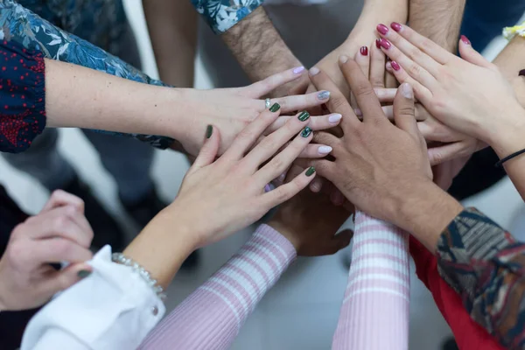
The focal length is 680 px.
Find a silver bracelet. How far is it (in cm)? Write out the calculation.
Position in the image: (140, 273)
Edge pixels: (113, 253), (165, 295)
Size in the image = sqrt((165 - 113)^2 + (295 - 253)^2) = 67 px
Physical size: about 6.2 cm
Depth = focal length * physical size / size in the image = 680 * 6.2 / 67 = 62.9 cm
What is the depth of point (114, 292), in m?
0.592
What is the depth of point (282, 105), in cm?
79.8
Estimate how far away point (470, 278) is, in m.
0.631
